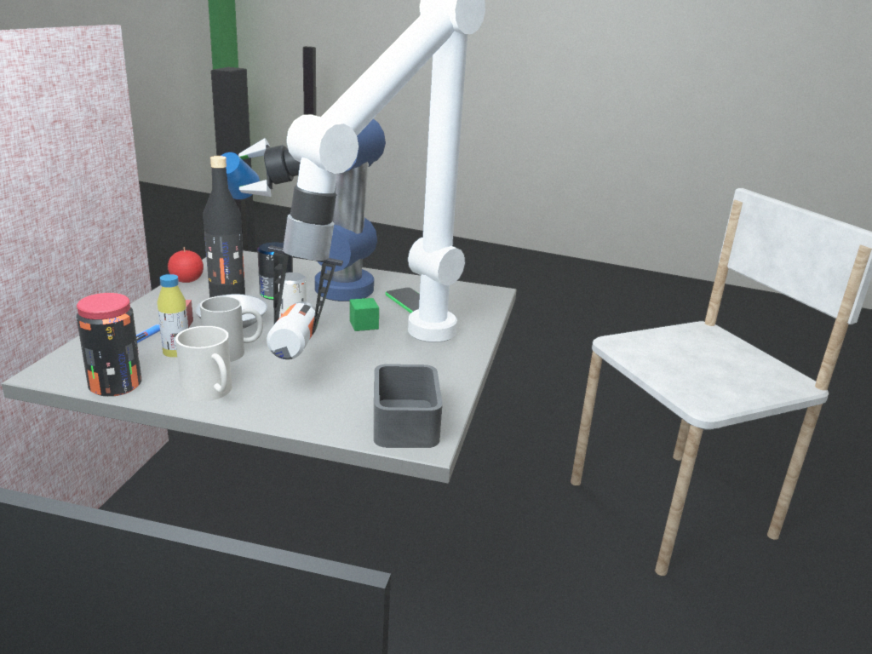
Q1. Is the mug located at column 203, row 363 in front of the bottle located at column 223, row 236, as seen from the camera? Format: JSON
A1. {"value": true}

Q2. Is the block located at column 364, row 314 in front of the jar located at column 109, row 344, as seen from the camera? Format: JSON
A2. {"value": false}

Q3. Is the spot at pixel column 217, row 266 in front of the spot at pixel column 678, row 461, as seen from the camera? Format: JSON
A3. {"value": true}

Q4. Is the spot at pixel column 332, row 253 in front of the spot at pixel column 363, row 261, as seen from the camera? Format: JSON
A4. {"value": true}

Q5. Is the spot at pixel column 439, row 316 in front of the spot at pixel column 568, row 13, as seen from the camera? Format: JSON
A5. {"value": true}

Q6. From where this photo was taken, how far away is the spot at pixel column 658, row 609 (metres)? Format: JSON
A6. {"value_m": 1.70}

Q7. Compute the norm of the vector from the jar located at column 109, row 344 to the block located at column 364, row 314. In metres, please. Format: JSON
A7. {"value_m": 0.49}

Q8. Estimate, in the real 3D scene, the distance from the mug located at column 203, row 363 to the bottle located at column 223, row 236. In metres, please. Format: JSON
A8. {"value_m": 0.42}

